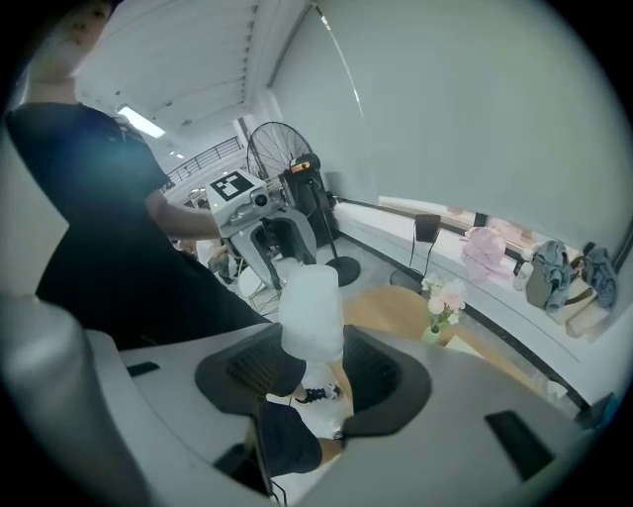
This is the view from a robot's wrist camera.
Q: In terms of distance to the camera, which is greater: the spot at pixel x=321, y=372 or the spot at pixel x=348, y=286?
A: The spot at pixel x=348, y=286
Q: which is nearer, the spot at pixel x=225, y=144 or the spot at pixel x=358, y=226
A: The spot at pixel x=358, y=226
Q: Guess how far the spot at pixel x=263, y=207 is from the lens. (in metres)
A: About 0.21 meters
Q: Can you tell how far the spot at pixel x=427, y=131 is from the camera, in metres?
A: About 0.61 meters
